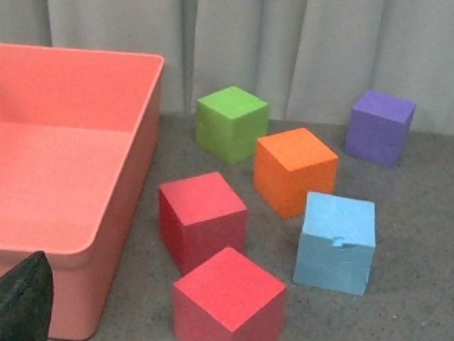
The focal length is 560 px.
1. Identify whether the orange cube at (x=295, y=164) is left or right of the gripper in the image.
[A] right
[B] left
A
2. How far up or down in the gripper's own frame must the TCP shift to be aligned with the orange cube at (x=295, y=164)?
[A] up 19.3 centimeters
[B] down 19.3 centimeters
B
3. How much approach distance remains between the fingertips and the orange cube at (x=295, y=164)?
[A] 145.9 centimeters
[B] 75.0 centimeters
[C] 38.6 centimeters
C
